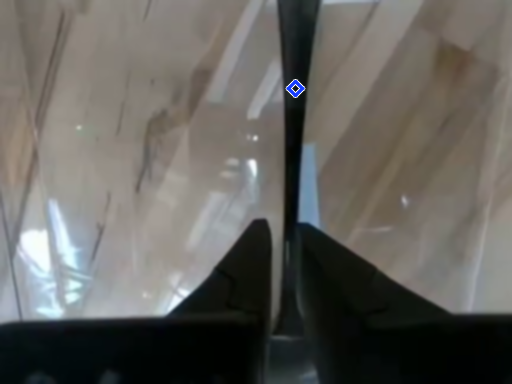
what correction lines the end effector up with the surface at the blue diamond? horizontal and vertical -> 0.002m to the right, 0.038m up.
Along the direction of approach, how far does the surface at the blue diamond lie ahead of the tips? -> 0.022m.
